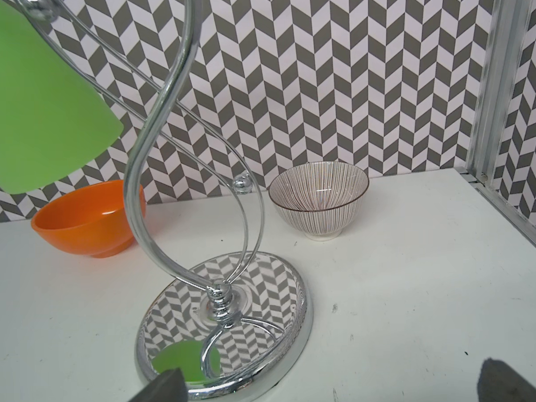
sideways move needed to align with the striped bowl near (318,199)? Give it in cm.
The arm's lateral step to align the jaws with the striped bowl near (318,199) is 2.1 centimetres right.
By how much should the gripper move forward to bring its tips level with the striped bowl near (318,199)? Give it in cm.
In the pointing direction, the distance still to close between the jaws and the striped bowl near (318,199) is 31.2 centimetres.
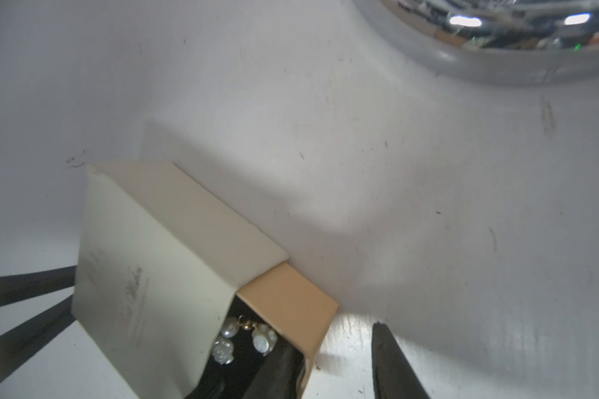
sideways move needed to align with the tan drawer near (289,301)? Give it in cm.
The arm's lateral step to align the jaws with the tan drawer near (289,301) is 1.4 centimetres left.
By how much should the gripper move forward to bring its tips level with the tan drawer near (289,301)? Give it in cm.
In the pointing direction, the distance still to close between the jaws and the tan drawer near (289,301) is 0.6 centimetres.
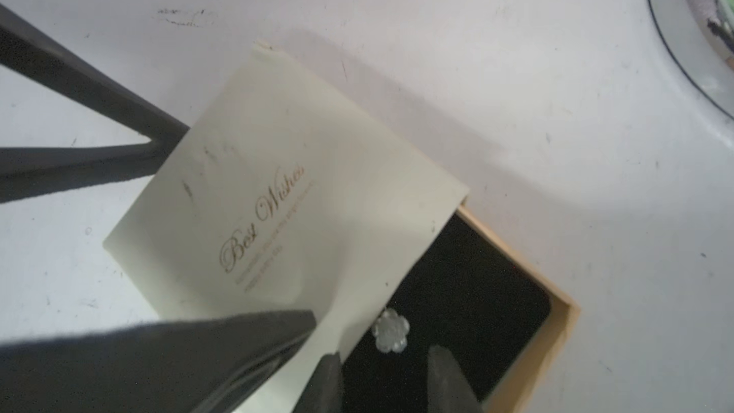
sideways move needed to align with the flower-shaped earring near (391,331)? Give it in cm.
The arm's lateral step to align the jaws with the flower-shaped earring near (391,331) is 1.1 centimetres right.
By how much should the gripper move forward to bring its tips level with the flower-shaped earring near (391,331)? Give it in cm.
In the pointing direction, the distance still to close between the jaws and the flower-shaped earring near (391,331) is 2.3 centimetres.
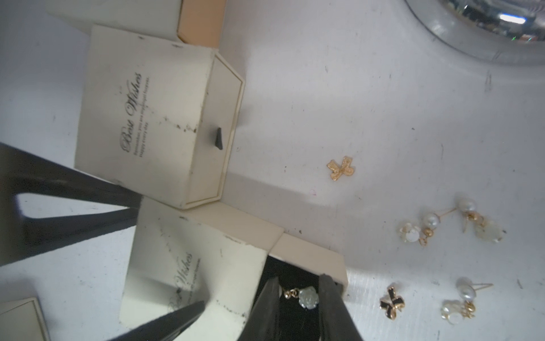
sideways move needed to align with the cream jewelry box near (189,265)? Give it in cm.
The arm's lateral step to align the jaws with the cream jewelry box near (189,265) is 5.5 centimetres left.
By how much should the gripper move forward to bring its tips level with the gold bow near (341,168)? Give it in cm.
In the pointing direction, the distance still to close between the jaws and the gold bow near (341,168) is 4.9 centimetres.
